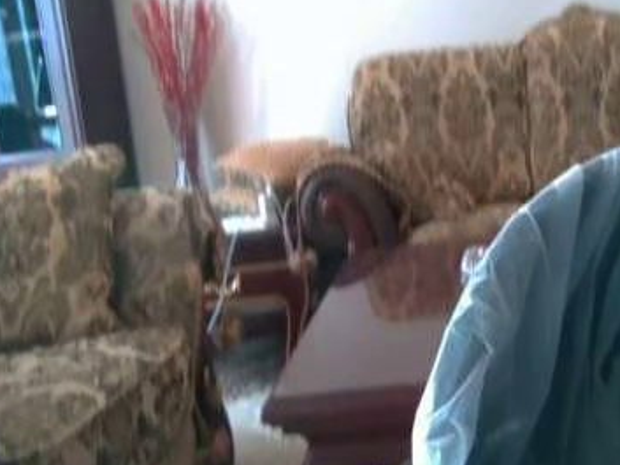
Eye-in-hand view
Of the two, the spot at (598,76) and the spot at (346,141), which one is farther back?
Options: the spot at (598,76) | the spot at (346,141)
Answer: the spot at (346,141)
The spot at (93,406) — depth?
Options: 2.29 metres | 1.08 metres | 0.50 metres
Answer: 1.08 metres
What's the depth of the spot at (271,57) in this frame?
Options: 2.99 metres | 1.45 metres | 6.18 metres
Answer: 2.99 metres
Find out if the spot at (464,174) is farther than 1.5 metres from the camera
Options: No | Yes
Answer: Yes
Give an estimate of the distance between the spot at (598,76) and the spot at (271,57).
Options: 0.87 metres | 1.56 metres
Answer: 1.56 metres
